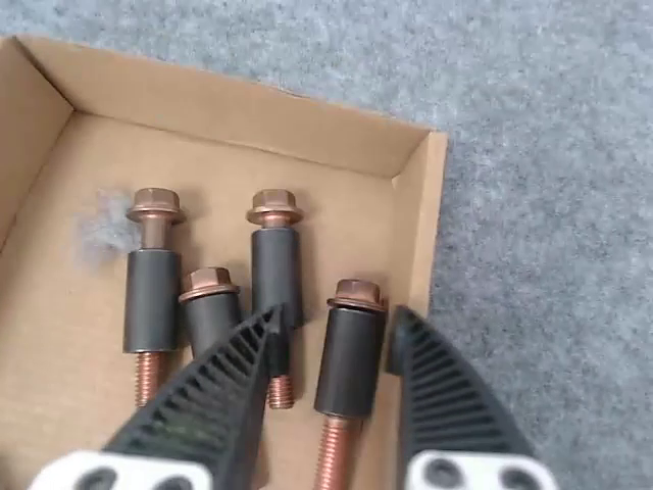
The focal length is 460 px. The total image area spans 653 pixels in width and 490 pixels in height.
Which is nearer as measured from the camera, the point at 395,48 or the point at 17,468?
the point at 17,468

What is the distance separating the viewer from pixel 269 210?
0.19 m

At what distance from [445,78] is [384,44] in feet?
0.12

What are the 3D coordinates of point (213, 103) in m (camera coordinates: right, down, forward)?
(-0.046, -0.058, 0.194)

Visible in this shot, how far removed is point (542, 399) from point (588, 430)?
0.074 ft

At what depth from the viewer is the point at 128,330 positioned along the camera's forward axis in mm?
172

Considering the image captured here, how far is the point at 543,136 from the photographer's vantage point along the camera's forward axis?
235 mm

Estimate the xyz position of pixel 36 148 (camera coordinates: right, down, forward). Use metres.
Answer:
(-0.124, -0.040, 0.200)

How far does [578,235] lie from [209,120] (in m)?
0.18

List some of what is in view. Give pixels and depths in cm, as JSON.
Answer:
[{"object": "cardboard box", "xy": [246, 113], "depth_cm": 19.7}]

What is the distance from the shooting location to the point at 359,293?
0.572ft

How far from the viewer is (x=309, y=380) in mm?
186

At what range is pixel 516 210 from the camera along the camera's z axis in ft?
0.73

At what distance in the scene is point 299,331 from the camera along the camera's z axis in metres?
0.19

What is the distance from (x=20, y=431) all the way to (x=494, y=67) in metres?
0.27

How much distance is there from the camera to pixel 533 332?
0.20 m
